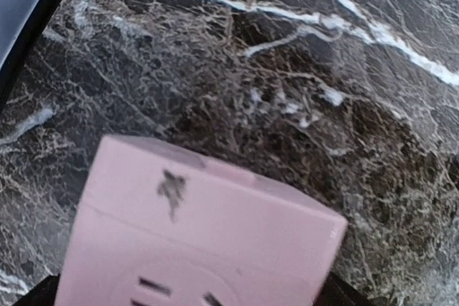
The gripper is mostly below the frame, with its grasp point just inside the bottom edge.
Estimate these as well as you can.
<question>Up or down, in the image from the gripper's camera, to point the fingers at the small pink cube socket located at (195,250)?</question>
<answer>Up.</answer>
